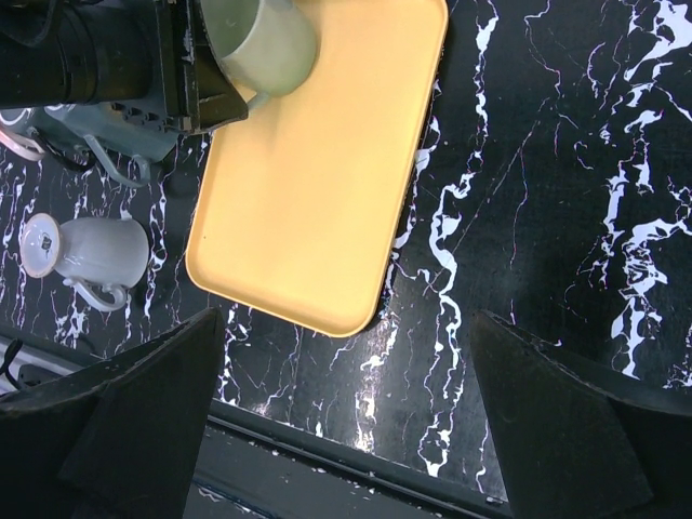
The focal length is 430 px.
how far left-right is the white handled cup at (87, 253) relative to the hand
(Unit: m) Answer: Looks like 0.269 m to the left.
How far does the arm still need to advance before the fingertips are even with the white handled cup at (87, 253)? (Unit: m) Answer: Roughly 0.208 m ahead of the tips.
